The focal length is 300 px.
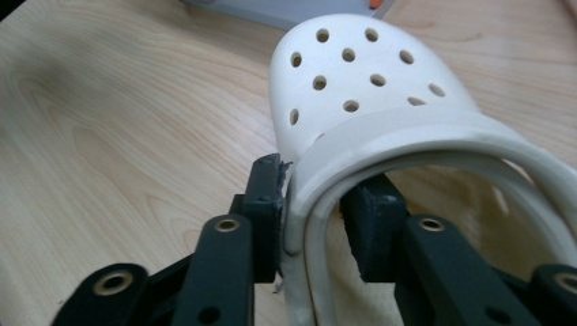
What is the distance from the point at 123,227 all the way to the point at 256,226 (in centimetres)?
17.7

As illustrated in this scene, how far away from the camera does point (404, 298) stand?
0.235ft

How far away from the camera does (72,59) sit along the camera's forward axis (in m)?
0.335

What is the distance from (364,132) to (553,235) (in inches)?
2.49

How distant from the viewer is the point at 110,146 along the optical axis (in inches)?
9.96

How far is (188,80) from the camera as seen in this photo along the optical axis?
0.263m

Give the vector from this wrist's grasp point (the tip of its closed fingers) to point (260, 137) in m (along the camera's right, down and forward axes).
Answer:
(-0.028, -0.024, 0.101)

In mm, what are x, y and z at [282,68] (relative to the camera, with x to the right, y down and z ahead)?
(-3, -46, 144)

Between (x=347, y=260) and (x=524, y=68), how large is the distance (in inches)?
6.38

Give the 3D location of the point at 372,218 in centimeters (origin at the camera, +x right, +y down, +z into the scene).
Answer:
(2.1, 1.4, 7.3)

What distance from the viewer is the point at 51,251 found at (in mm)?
219

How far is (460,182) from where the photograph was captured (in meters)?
0.163

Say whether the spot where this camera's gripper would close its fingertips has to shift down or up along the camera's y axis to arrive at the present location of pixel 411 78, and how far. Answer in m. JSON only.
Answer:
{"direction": "up", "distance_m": 0.038}

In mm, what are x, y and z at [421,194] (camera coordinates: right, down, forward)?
(75, 18, 166)

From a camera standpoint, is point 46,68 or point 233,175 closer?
point 233,175

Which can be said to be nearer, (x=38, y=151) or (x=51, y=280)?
(x=51, y=280)

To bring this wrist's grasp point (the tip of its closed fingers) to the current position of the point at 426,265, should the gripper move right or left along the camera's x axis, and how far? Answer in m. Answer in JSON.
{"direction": "right", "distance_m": 0.019}

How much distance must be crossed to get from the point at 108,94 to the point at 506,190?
0.321 m

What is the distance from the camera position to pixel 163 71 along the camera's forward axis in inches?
10.98

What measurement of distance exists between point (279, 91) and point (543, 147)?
147mm

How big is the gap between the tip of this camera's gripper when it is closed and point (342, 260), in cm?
7.2

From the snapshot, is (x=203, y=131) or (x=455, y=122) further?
(x=203, y=131)

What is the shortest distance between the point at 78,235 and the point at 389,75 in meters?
0.240

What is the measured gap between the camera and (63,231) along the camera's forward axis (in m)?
0.225

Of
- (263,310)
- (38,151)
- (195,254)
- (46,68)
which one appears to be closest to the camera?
(195,254)

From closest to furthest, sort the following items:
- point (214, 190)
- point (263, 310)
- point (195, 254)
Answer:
1. point (195, 254)
2. point (263, 310)
3. point (214, 190)

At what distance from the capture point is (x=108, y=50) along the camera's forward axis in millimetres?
321
